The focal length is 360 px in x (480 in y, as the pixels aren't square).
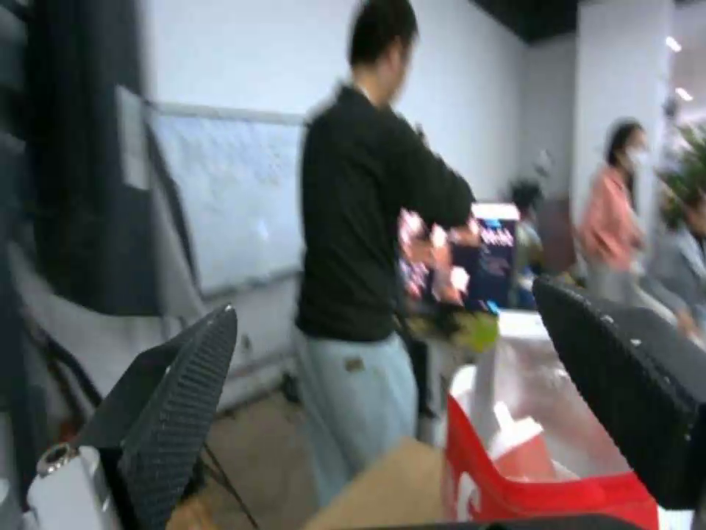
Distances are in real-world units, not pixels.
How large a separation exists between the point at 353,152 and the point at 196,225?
1643mm

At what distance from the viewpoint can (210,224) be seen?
239.8 cm

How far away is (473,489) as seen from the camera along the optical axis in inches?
16.79

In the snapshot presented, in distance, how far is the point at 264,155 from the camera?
262.4cm

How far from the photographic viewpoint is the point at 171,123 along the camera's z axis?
2.226 metres

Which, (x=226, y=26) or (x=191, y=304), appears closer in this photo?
(x=191, y=304)

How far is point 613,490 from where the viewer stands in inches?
13.45

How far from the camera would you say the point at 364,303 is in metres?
1.072

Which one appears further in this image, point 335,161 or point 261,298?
point 261,298

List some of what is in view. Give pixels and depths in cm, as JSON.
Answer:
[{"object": "bag", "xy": [515, 493], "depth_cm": 37.0}]

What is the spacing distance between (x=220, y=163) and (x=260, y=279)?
2.236 feet

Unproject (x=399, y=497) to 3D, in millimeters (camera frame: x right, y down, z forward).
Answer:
(103, 377, 782)

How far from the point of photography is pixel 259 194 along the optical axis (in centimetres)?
260.8

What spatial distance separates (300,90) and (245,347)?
1.574 metres

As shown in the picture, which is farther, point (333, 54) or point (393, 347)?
point (333, 54)

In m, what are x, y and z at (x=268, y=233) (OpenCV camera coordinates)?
(-0.628, -0.198, 2.672)

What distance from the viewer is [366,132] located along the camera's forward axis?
1.036 m

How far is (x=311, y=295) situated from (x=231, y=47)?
6.401 feet
